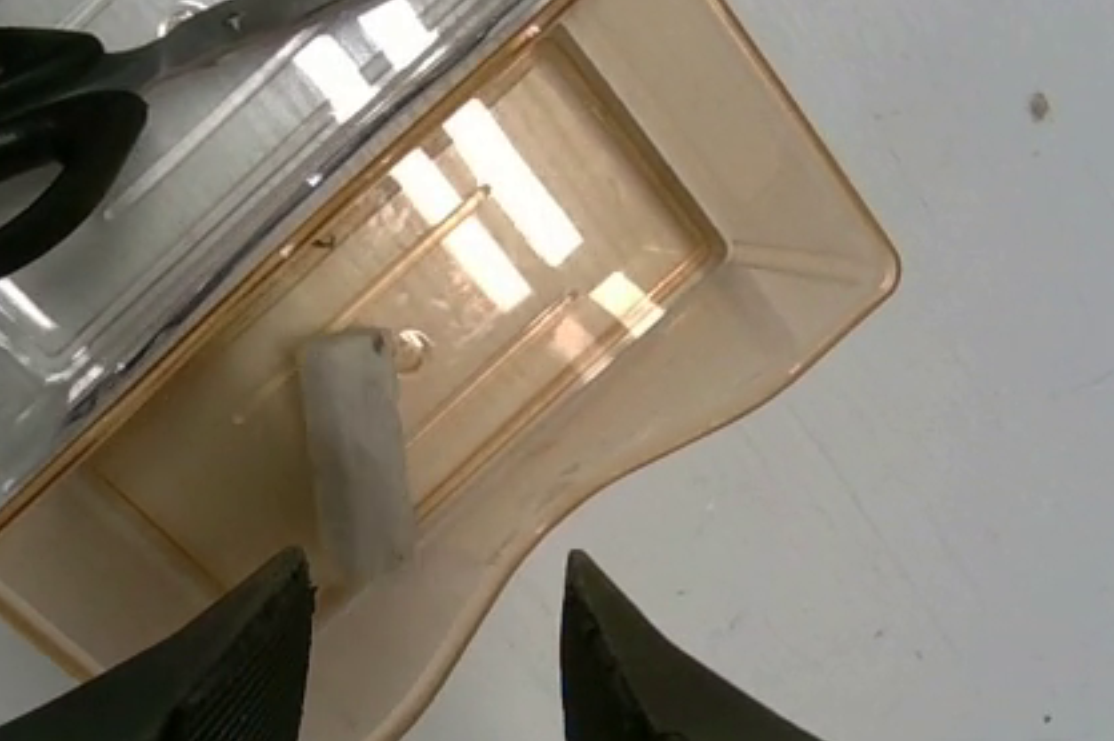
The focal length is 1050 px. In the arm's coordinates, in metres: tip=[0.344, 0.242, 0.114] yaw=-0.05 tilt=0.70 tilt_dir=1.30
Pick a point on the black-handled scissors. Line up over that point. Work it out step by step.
Black-handled scissors: pixel (54, 107)
Going straight down, the gripper lands at: (377, 451)
Offset right in the image ≈ -0.060 m
Offset up in the image ≈ 0.069 m
Image right, in the arm's axes = (cos(yaw), sin(yaw)) = (cos(-0.05), sin(-0.05)) = (0.999, -0.050)
Image up, in the arm's axes = (-sin(yaw), cos(yaw)) = (0.050, 0.999)
Move = offset right · image right + offset up · image up = -0.060 · (0.999, -0.050) + 0.069 · (0.050, 0.999) = (-0.056, 0.072) m
Target = tip + move = (0.344, 0.242) + (-0.056, 0.072) = (0.288, 0.314) m
Distance to move = √((-0.056)² + 0.072²) = 0.091 m
Lined up before the move (within 0.02 m)? 0.091 ≥ 0.02, so no
